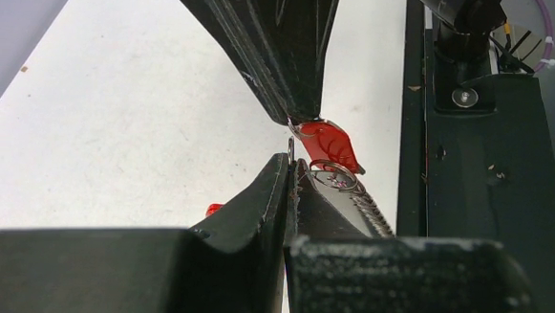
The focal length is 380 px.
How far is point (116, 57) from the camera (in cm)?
66.5
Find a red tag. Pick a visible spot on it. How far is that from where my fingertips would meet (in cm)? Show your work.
Where the fingertips would meet: at (289, 165), depth ~ 14.9 cm
Red tag: at (326, 142), depth ~ 16.1 cm
Forward = object depth - fingertip depth = 16.1 - 14.9 = 1.2 cm
Right of the fingertips ~ 1.5 cm
Down from the fingertips ~ -0.9 cm
Straight-line distance = sqrt(forward**2 + right**2 + down**2) = sqrt(1.2**2 + 1.5**2 + (-0.9)**2) = 2.1 cm
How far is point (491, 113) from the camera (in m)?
0.451
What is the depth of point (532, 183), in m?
0.398
